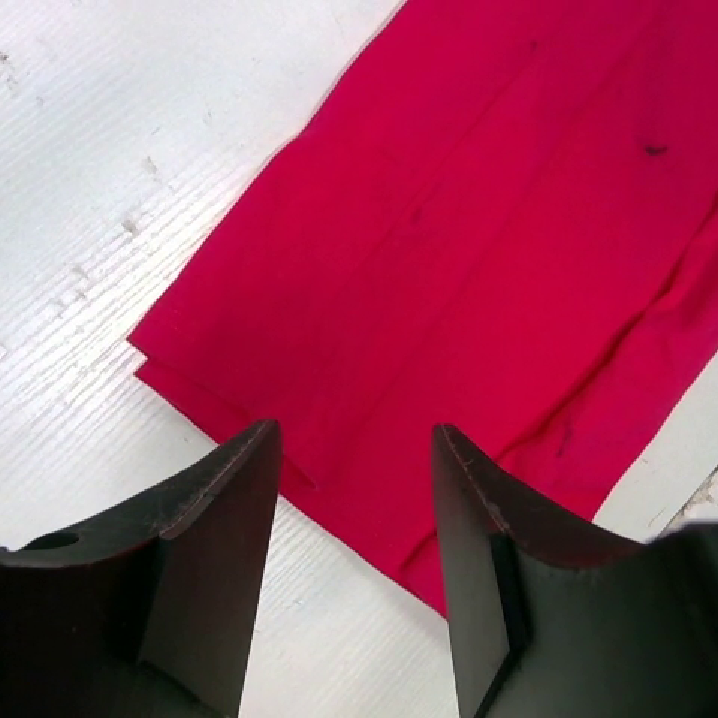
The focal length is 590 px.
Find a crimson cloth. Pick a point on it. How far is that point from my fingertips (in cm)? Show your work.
Where the fingertips would meet: at (354, 434), depth: about 14.9 cm
Crimson cloth: at (540, 198), depth: about 31.3 cm
Ahead = object depth - fingertip depth = 31.3 - 14.9 = 16.4 cm
Right of the fingertips: about 9.4 cm
Down from the fingertips: about -10.8 cm
Total distance = sqrt(ahead^2 + right^2 + down^2) = sqrt(16.4^2 + 9.4^2 + (-10.8)^2) = 21.8 cm
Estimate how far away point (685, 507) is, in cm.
35.7
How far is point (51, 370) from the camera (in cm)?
26.2
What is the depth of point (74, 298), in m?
0.263
